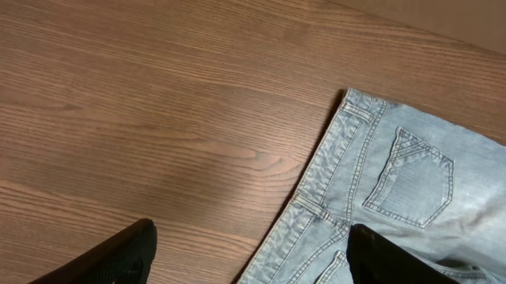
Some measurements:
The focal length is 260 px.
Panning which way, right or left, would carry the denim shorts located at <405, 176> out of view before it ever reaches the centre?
left

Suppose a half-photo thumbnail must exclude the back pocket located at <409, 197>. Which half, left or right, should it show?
left

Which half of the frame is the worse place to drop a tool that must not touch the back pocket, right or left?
right

